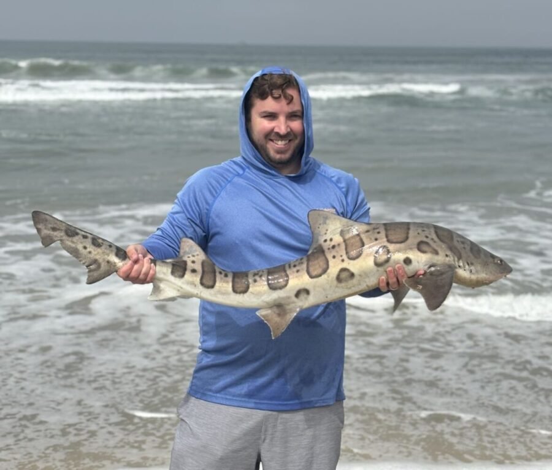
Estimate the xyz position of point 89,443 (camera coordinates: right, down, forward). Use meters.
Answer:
(-1.19, 1.34, 5.59)

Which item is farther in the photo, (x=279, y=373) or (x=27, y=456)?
(x=27, y=456)

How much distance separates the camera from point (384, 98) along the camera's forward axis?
133 ft

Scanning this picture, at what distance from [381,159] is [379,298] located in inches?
413

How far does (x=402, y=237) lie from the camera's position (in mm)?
3457

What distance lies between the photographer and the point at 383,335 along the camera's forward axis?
25.5ft

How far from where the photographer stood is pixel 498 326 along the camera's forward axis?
8039 mm

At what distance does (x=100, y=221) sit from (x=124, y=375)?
17.4ft

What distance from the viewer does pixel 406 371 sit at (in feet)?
22.8

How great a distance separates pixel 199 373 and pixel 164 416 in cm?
254

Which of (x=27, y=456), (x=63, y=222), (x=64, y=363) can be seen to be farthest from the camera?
(x=64, y=363)

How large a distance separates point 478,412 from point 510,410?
242 mm

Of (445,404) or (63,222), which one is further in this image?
(445,404)

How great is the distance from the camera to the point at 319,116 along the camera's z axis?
30.2m

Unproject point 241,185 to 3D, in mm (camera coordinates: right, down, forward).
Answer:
(-142, -206, 3635)

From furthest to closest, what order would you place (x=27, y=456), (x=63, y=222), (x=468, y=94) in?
(x=468, y=94) > (x=27, y=456) > (x=63, y=222)

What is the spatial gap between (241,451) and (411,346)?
418 centimetres

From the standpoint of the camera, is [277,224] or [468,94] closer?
[277,224]

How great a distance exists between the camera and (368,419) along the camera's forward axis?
6016 millimetres

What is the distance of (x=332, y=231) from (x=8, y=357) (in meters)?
4.45

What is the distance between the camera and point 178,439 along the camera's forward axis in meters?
3.58

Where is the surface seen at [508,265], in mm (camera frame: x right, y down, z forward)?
(1005, 134, 3770)

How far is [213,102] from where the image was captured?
3581cm
